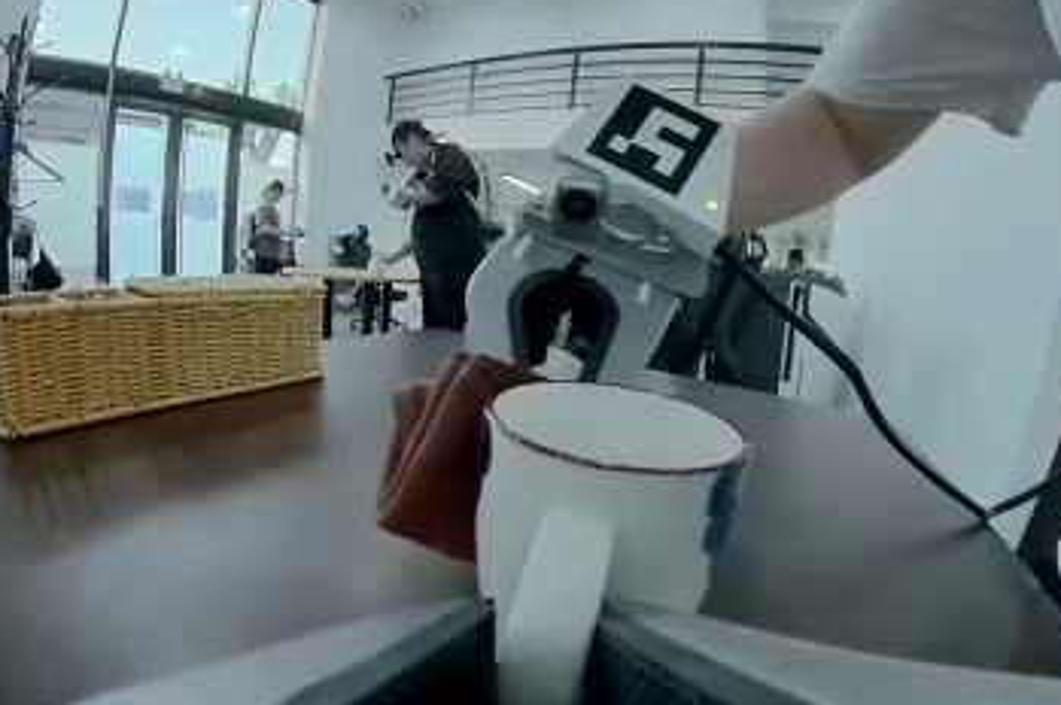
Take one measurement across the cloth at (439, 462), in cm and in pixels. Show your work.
True span ~ 6.4 cm
Endpoints: (413, 541), (475, 357)
Span in pixels = sqrt((475 - 413)**2 + (541 - 357)**2) = 194 px
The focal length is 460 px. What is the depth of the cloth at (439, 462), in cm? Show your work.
Distance = focal length * true span / span in pixels = 460 * 6.4 / 194 = 15.2 cm
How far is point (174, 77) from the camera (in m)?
3.693
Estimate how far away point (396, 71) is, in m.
5.557
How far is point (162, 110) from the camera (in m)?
3.753
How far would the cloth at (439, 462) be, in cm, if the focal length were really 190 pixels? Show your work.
Distance = focal length * true span / span in pixels = 190 * 6.4 / 194 = 6.3 cm
